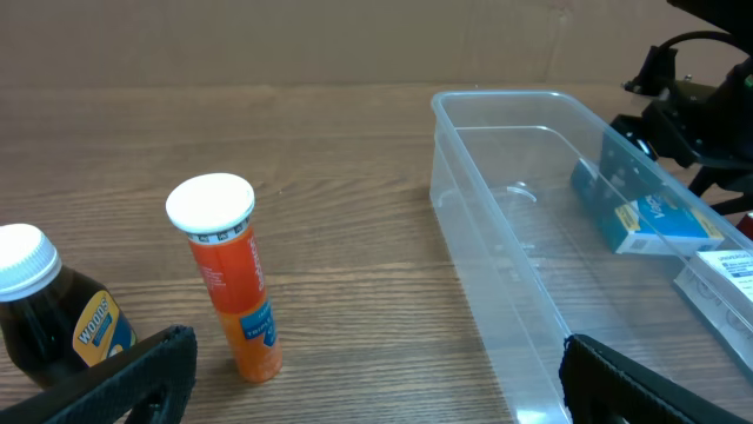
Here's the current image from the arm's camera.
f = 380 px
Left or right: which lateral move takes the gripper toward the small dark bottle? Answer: left
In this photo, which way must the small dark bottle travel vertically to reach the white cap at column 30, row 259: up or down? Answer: up
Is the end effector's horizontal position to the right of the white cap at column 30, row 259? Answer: yes
